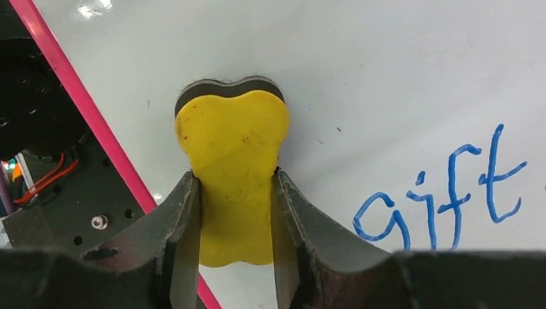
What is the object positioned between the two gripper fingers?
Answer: It is a whiteboard eraser.
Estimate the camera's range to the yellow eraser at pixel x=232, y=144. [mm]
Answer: 131 millimetres.
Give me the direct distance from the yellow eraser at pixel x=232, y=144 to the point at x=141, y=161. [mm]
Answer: 39 millimetres.
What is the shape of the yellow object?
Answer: It is elongated with rounded corners, a narrower middle and a shallow notch at its upper end.
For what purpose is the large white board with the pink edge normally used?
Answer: Writing with erasable markers
